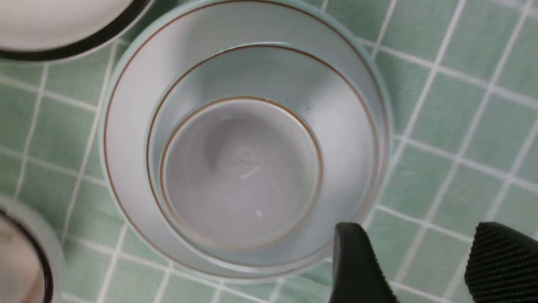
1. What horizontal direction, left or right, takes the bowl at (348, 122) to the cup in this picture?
Left
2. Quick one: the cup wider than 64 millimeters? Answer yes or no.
Yes
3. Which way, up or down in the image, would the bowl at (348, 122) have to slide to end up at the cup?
Down
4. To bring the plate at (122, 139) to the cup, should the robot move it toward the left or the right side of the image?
Right
